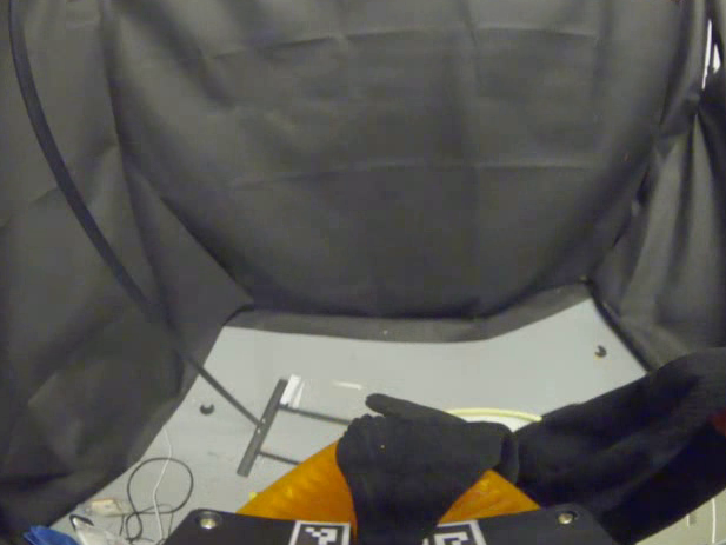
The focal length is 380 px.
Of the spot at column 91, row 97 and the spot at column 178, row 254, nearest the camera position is the spot at column 91, row 97.
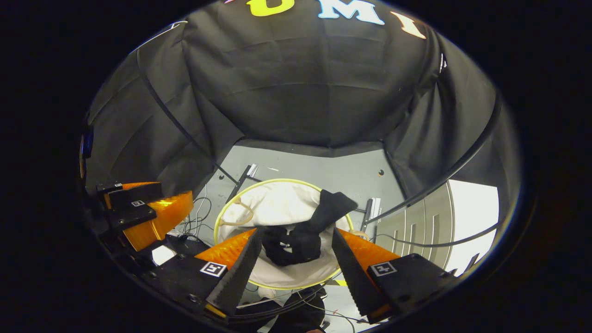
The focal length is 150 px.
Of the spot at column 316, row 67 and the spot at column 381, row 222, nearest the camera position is the spot at column 316, row 67.
